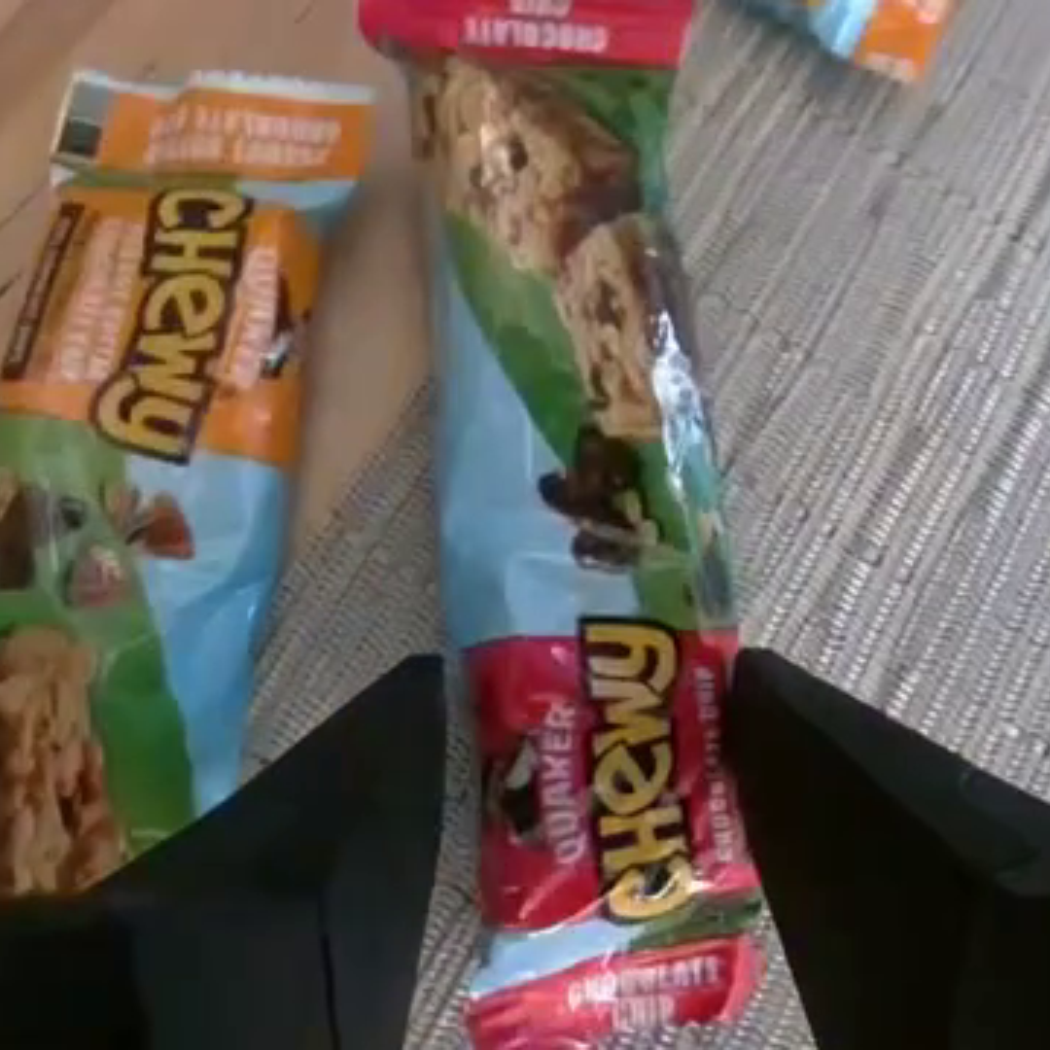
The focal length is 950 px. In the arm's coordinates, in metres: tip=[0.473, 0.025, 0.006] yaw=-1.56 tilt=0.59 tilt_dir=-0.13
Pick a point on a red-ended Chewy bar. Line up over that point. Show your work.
Red-ended Chewy bar: at (576, 497)
Where the gripper would land: (588, 687)
Offset right in the picture: about -0.002 m
Offset up in the picture: about 0.022 m
Picture right, in the arm's axes = (cos(yaw), sin(yaw)) = (cos(-1.56), sin(-1.56)) = (0.011, -1.000)
Picture up, in the arm's axes = (-sin(yaw), cos(yaw)) = (1.000, 0.011)
Move = offset right * picture right + offset up * picture up = -0.002 * (0.011, -1.000) + 0.022 * (1.000, 0.011) = (0.022, 0.002) m
Target = tip + move = (0.473, 0.025) + (0.022, 0.002) = (0.495, 0.027) m
Length of the move = sqrt(0.022^2 + 0.002^2) = 0.022 m
Lined up to begin with (within 0.02 m)? 0.022 >= 0.02, so no
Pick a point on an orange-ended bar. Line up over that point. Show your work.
Orange-ended bar: at (118, 497)
Where the gripper would land: (588, 687)
Offset right in the picture: about -0.054 m
Offset up in the picture: about 0.021 m
Picture right, in the arm's axes = (cos(yaw), sin(yaw)) = (cos(-1.56), sin(-1.56)) = (0.011, -1.000)
Picture up, in the arm's axes = (-sin(yaw), cos(yaw)) = (1.000, 0.011)
Move = offset right * picture right + offset up * picture up = -0.054 * (0.011, -1.000) + 0.021 * (1.000, 0.011) = (0.020, 0.054) m
Target = tip + move = (0.473, 0.025) + (0.020, 0.054) = (0.493, 0.079) m
Length of the move = sqrt(0.020^2 + 0.054^2) = 0.058 m
Lined up to begin with (within 0.02 m)? 0.058 >= 0.02, so no
